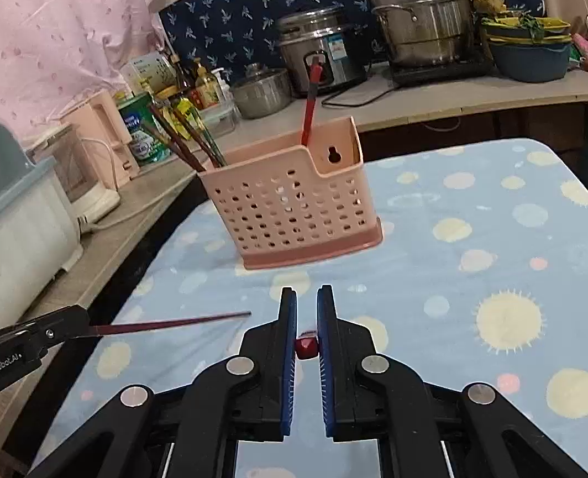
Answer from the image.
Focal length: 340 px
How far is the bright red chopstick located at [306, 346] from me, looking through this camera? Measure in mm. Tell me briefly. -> Estimated at 117 mm.
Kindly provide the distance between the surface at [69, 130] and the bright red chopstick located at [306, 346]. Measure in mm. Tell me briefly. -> roughly 749 mm
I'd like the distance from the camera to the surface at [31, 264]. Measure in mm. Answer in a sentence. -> I'd estimate 414 mm.
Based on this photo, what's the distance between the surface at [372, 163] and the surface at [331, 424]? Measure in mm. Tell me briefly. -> 558 mm or so.
